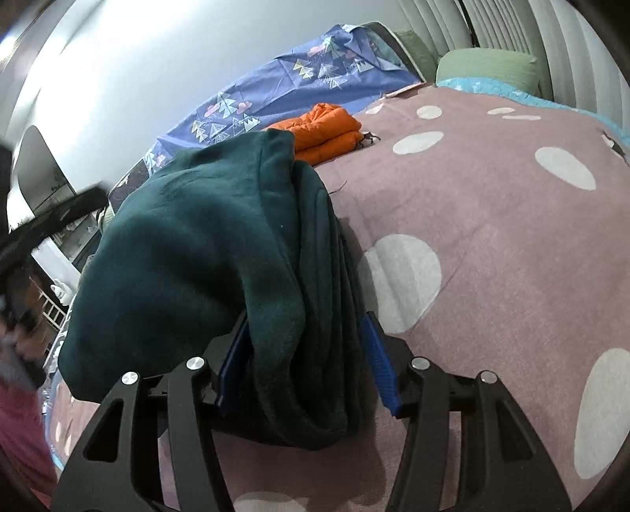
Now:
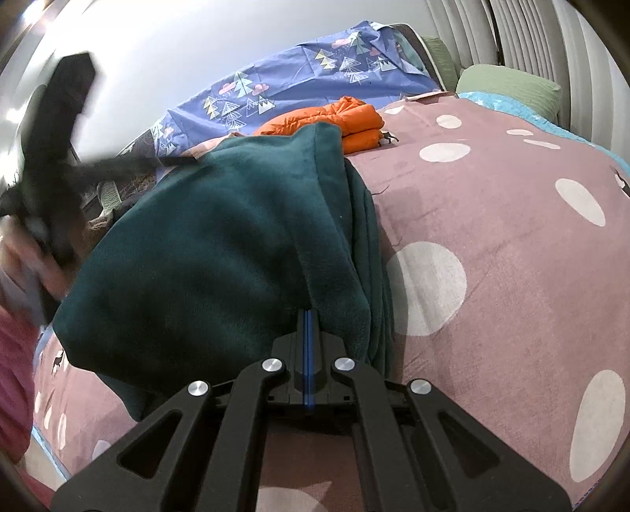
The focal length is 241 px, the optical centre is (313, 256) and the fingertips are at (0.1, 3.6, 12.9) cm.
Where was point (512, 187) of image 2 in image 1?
[488, 165]
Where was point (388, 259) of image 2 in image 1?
[360, 257]
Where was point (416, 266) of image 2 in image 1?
[388, 260]
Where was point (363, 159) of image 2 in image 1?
[339, 163]
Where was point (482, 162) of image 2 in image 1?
[456, 146]
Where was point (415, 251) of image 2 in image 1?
[387, 245]
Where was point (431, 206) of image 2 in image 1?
[403, 198]
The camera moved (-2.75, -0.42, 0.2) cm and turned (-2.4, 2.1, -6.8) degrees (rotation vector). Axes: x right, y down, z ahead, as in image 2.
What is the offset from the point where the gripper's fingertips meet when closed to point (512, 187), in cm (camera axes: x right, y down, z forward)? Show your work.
Same point in image 1: (488, 165)
Lens distortion: too large to triangulate
Depth by eye ≈ 15.7 cm
Right of the camera ≈ 18.3 cm
Down from the camera ≈ -6.3 cm
From the fingertips = (right, down, depth) − fingertips = (18.3, -6.3, 15.7) − (0.1, 3.6, 12.9) = (18.2, -9.9, 2.8) cm
Between the fingers? no
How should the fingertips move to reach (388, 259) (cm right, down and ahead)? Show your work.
Same point in image 1: (360, 257)
Lens distortion: small
With the camera's turn undone = (360, 257) rotated by (2.4, -2.1, 6.8) degrees = (351, 252)
Parallax in x = 351 − 388 = -37 px
Pixels from centre = 351 − 313 = 38 px
Depth = (focal length × move right − pixels from centre × move ahead) / parallax = (241 × (-2.75) − 38 × 0.2) / (-37) = (-662.75 − 7.6) / (-37) = -670.35 / (-37) = 18.1 cm
Right of the camera ≈ 5.9 cm
Down from the camera ≈ 0.3 cm
From the fingertips = (right, down, depth) − fingertips = (5.9, 0.3, 18.1) − (0.1, 3.6, 12.9) = (5.8, -3.3, 5.2) cm
Between the fingers? no
